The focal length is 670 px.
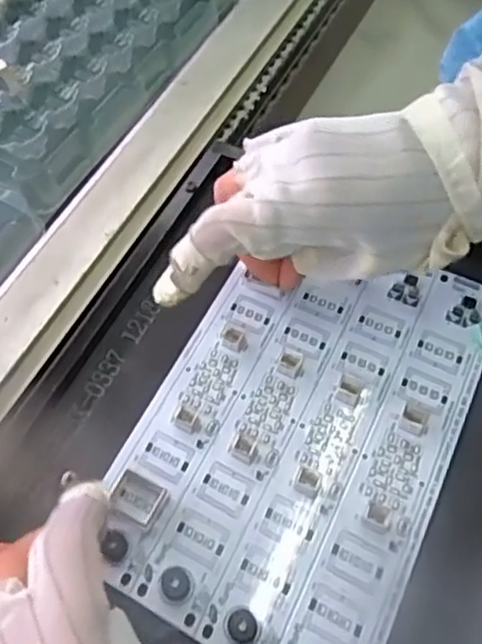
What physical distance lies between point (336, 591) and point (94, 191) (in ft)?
0.780

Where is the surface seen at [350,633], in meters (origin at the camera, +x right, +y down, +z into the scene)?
(0.041, 0.118, 0.274)

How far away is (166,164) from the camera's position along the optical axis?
378mm

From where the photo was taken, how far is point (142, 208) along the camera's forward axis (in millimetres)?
370

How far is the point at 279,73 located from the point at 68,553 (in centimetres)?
35.7

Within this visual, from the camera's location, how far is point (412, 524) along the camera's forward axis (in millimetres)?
294

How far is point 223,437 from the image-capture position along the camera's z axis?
1.021ft

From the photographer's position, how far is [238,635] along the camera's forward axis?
0.271 metres

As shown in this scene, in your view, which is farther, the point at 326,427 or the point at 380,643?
the point at 326,427

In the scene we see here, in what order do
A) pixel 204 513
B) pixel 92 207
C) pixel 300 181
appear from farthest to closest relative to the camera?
pixel 92 207
pixel 204 513
pixel 300 181

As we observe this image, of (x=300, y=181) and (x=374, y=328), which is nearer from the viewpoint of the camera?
(x=300, y=181)

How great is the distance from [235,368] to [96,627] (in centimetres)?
15.2

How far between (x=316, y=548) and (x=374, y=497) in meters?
0.033

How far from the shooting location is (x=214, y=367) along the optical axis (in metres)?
0.329

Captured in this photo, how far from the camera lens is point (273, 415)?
1.042 ft

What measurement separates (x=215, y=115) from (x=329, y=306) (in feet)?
0.488

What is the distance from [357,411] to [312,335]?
44 millimetres

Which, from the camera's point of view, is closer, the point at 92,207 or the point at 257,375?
the point at 257,375

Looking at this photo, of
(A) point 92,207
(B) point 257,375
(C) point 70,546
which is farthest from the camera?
(A) point 92,207

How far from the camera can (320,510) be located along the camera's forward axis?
295 millimetres

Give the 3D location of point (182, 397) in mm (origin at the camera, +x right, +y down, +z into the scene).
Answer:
(-28, 35, 320)

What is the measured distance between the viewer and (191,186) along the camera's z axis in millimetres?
376

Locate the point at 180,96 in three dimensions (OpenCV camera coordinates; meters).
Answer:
(-0.039, -0.144, 0.414)
